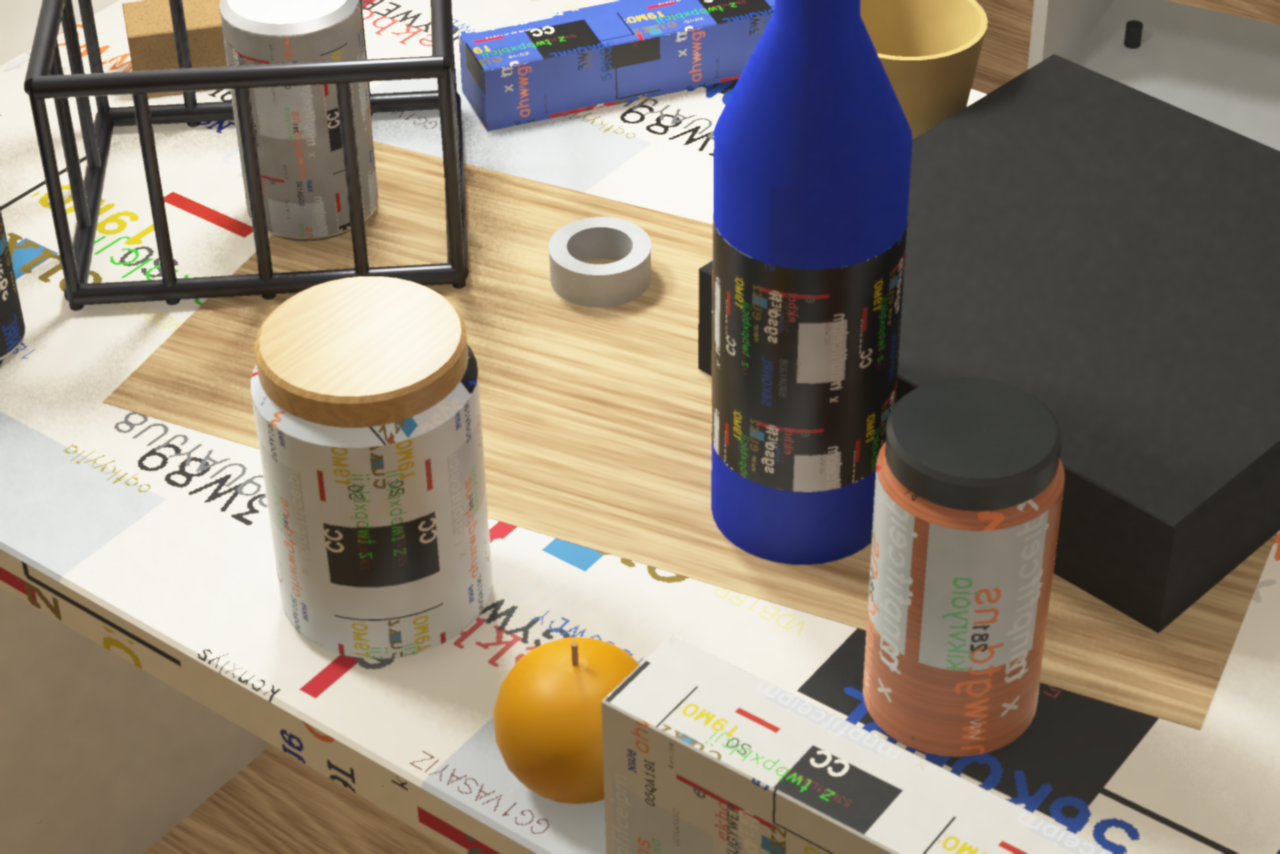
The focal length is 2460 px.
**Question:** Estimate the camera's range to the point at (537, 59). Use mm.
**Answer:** 1281 mm

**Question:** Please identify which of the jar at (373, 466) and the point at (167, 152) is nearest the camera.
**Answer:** The jar at (373, 466)

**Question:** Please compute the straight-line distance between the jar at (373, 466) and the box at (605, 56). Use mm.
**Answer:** 440 mm

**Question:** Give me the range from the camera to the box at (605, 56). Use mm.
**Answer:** 1294 mm

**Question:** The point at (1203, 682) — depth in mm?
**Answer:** 968 mm

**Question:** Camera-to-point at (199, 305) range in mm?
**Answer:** 1177 mm

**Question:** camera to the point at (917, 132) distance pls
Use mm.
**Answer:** 1216 mm

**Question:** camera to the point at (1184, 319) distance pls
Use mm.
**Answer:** 1060 mm

